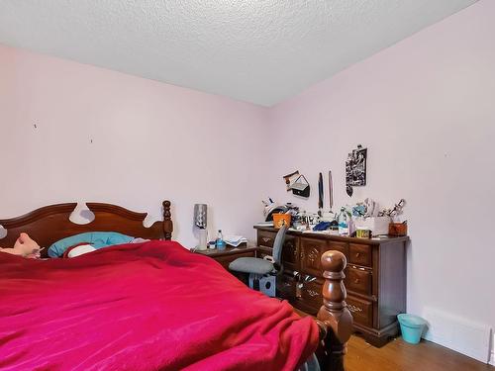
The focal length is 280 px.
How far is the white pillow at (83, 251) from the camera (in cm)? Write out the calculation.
Endpoints: (67, 255), (94, 246)
Actual size ≈ 22.1 cm
Size in pixels = √((94 - 67)² + (255 - 246)²) = 28 px
Depth = focal length × actual size / size in pixels = 280 × 22.1 / 28 = 221.0 cm
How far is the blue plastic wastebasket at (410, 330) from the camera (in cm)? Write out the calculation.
Endpoints: (412, 313), (412, 344)
Actual size ≈ 23.3 cm
Size in pixels = 344 - 313 = 31 px
Depth = focal length × actual size / size in pixels = 280 × 23.3 / 31 = 210.5 cm
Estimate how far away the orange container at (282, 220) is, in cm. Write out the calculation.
Endpoints: (272, 220), (291, 220)
Actual size ≈ 20.5 cm
Size in pixels = 291 - 272 = 19 px
Depth = focal length × actual size / size in pixels = 280 × 20.5 / 19 = 302.1 cm
